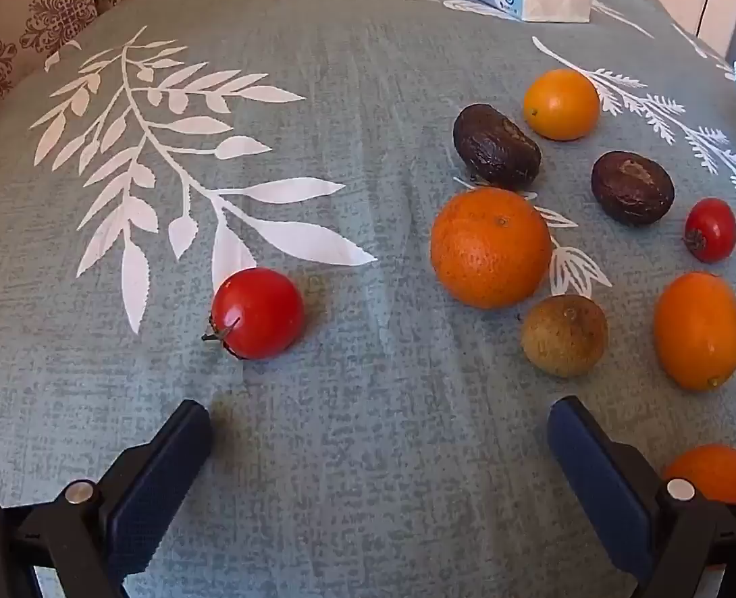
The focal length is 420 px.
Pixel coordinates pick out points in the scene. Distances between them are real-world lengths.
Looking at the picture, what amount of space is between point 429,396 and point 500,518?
4.1 centimetres

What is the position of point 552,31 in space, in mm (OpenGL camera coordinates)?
(156, 226, -273)

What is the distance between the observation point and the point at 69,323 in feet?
0.434

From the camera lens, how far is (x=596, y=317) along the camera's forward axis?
10.8cm

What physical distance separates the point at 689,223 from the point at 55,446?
0.868ft

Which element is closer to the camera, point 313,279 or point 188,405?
point 188,405

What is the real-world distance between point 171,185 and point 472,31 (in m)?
0.246

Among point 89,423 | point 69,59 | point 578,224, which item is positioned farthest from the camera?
point 69,59

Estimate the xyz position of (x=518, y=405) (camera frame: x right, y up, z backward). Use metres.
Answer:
(0.044, -0.032, -0.114)

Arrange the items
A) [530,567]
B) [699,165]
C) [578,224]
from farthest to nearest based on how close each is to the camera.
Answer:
[699,165], [578,224], [530,567]

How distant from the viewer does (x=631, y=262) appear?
145 millimetres

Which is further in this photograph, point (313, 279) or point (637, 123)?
point (637, 123)

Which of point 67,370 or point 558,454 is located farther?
point 67,370

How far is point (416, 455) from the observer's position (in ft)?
0.350

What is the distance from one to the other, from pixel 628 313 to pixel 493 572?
10.2cm

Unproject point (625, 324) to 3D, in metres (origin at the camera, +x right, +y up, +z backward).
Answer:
(0.093, -0.010, -0.130)

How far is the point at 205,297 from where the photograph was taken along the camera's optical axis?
0.455ft

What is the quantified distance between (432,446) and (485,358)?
0.109 ft

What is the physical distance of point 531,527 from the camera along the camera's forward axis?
9.3 centimetres

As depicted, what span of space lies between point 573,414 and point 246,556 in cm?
9.3

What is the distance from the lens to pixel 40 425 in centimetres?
10.8

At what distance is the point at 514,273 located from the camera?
4.56 inches

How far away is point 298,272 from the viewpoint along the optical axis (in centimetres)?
14.5
